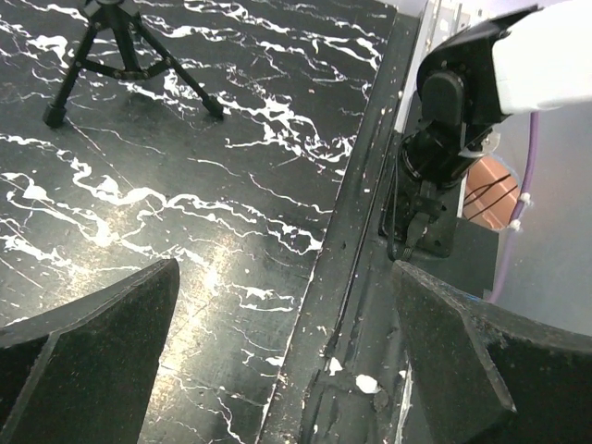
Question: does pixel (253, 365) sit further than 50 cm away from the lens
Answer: No.

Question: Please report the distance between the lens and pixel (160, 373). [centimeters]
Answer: 26.9 cm.

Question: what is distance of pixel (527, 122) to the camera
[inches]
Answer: 16.5 in.

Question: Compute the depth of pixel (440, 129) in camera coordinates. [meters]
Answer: 0.298 m.

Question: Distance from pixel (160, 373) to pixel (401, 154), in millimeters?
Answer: 298 mm.

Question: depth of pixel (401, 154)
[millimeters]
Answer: 371 mm.

